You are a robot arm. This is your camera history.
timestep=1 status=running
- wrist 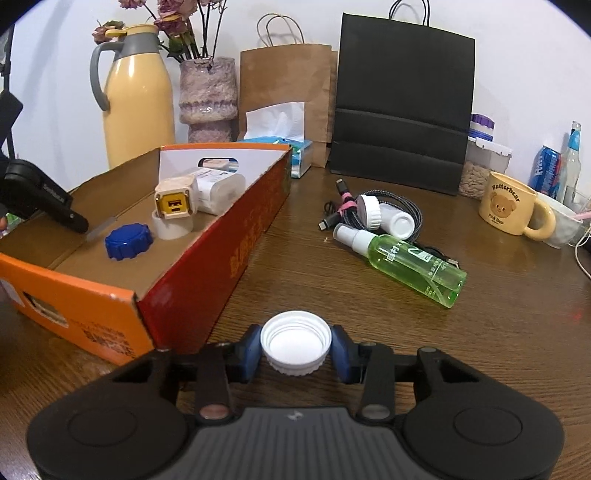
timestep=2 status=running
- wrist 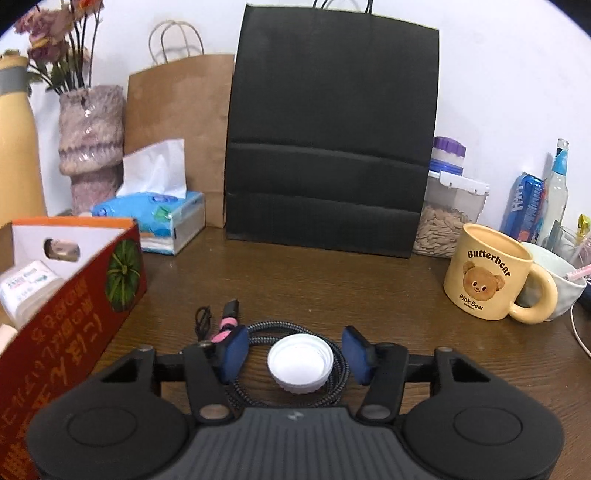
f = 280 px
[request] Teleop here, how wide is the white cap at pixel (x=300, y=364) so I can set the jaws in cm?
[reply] 4.0 cm
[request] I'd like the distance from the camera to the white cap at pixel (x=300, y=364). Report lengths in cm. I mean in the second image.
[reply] 15.8 cm
